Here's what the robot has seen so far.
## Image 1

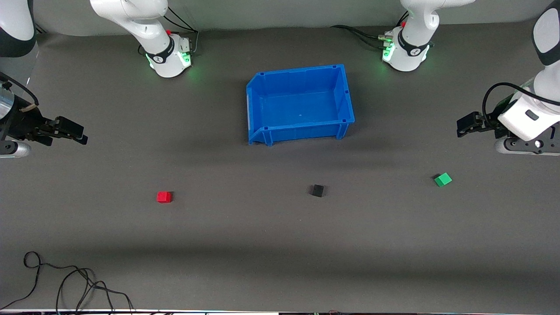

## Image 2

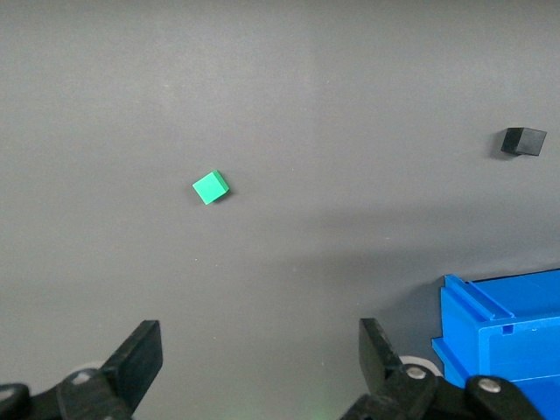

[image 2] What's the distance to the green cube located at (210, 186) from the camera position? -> Approx. 49.0 cm
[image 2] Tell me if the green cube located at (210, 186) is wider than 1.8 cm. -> Yes
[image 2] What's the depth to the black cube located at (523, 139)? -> Approx. 47.2 cm
